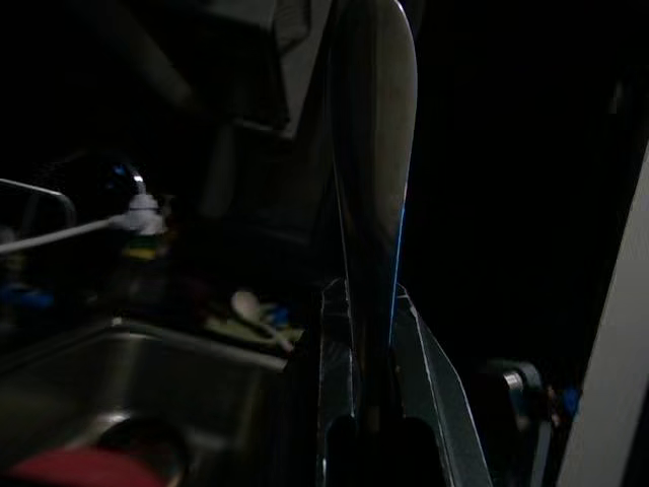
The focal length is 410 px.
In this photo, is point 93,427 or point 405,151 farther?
point 93,427

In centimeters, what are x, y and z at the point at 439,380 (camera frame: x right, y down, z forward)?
(1.9, 2.4, 7.0)

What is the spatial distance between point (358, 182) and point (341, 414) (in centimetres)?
3.9

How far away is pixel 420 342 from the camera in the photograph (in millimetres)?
76

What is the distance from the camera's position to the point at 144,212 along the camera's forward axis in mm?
606

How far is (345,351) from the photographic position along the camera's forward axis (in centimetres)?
7.6

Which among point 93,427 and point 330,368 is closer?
point 330,368

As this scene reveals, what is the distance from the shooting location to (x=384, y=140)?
0.243 feet

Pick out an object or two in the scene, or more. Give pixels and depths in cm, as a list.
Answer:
- metal spoon (372, 152): 7.4 cm

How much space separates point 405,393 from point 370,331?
0.46 inches

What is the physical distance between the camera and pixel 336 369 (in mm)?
73

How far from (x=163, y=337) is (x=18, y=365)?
249 millimetres

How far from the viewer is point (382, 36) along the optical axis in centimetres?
7.3

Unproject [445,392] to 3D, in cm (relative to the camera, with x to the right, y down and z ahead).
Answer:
(2.0, 2.6, 6.8)

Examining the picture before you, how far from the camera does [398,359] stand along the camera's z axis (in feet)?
0.237

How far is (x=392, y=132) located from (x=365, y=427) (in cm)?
5.1

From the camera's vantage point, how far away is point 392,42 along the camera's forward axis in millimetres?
74

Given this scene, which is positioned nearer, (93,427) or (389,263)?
(389,263)
